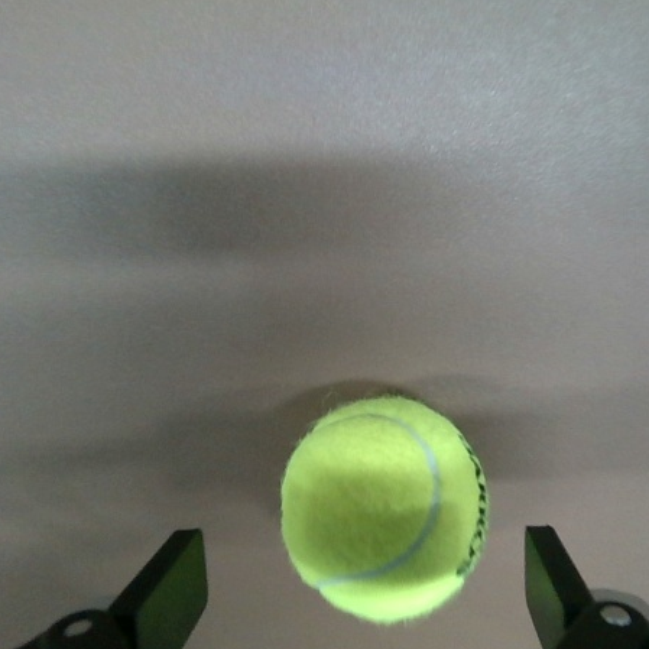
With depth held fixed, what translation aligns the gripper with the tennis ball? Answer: right by 6 mm, up by 18 mm
